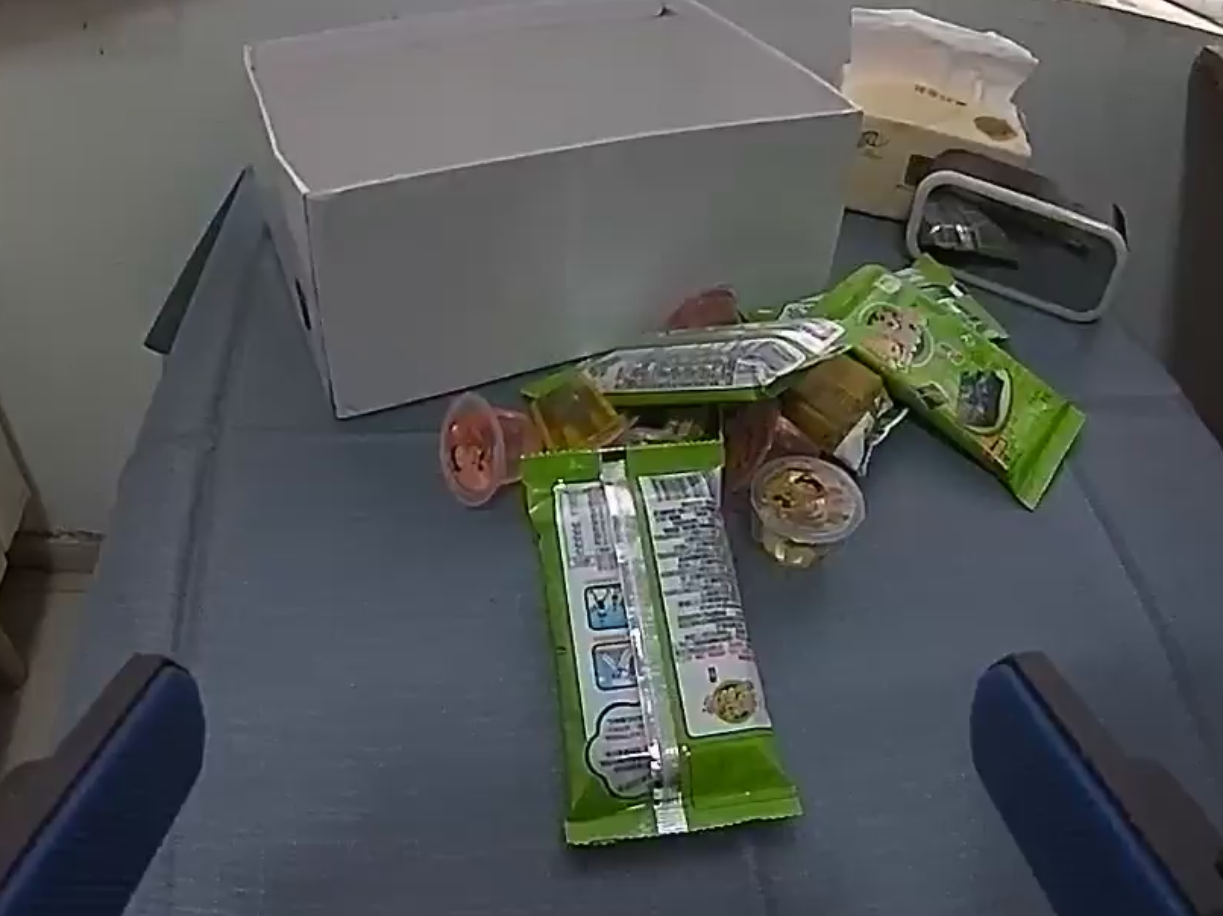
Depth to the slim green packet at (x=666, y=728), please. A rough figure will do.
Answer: About 30 centimetres
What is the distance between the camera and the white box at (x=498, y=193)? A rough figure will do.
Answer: About 39 centimetres
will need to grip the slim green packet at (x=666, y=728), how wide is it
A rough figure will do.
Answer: About 7 centimetres
